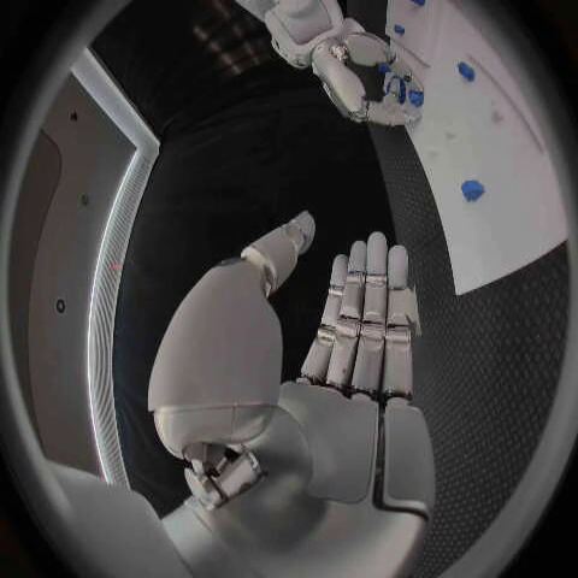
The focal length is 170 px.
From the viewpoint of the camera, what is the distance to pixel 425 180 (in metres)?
0.188

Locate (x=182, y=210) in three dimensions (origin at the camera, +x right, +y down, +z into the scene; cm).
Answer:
(-74.4, -43.5, 92.6)

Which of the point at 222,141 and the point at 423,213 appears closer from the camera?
the point at 423,213

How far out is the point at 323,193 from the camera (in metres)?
0.662

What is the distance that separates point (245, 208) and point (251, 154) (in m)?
0.333

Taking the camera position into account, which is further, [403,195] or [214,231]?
[214,231]

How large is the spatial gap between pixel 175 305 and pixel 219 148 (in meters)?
0.922

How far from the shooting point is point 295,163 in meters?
0.737

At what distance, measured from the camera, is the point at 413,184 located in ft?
0.722

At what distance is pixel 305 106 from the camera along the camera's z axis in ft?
2.677

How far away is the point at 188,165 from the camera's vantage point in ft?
3.359

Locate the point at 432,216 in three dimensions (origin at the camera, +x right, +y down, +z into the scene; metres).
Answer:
(0.217, -0.090, 0.187)

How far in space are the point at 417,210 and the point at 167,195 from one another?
152.3cm

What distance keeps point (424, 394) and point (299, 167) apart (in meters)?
0.834

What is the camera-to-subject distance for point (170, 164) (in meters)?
1.111

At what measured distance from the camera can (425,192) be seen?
0.194 meters

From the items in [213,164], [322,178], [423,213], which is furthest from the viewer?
[213,164]

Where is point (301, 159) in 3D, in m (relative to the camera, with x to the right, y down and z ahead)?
(0.051, -0.526, 0.731)

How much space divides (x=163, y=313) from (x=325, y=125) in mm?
1292

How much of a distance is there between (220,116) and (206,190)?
2.468ft

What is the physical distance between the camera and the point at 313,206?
0.665 metres

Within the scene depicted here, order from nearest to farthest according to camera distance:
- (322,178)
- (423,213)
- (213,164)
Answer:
1. (423,213)
2. (322,178)
3. (213,164)

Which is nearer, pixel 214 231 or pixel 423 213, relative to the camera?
pixel 423 213
